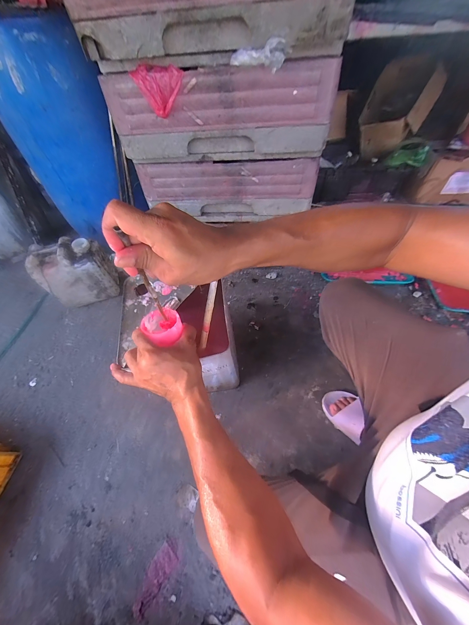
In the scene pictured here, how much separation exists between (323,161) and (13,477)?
5.543 ft

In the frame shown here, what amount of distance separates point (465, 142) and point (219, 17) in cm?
114.5

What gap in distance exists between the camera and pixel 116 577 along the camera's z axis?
23.19 inches

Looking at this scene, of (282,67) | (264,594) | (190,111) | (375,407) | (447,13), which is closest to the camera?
(264,594)

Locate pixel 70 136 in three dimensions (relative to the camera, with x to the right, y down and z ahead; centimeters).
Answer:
(-49.2, -52.9, 71.8)

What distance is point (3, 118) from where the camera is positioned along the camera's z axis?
2.353ft

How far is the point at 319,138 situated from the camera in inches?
25.75

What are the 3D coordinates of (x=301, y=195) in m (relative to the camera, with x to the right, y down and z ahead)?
(0.223, -0.388, 0.792)

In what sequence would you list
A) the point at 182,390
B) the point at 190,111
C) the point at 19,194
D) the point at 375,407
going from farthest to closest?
the point at 19,194 > the point at 190,111 > the point at 375,407 > the point at 182,390

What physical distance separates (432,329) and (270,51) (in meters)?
0.64

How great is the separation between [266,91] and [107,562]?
123.2 centimetres

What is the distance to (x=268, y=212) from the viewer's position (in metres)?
0.86

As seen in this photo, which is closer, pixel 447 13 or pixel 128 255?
pixel 128 255

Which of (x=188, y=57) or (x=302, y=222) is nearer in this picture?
(x=302, y=222)

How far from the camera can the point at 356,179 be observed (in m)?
1.18

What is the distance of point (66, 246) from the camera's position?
814 mm

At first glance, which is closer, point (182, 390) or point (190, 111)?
point (182, 390)

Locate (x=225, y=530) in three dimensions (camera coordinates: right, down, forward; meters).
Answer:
(-0.010, 0.241, 0.265)

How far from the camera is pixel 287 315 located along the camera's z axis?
3.006 feet

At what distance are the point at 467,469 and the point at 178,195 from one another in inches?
36.89

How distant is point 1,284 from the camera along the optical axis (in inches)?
41.68

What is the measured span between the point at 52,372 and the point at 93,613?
2.161ft

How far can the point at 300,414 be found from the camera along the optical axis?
0.73 metres
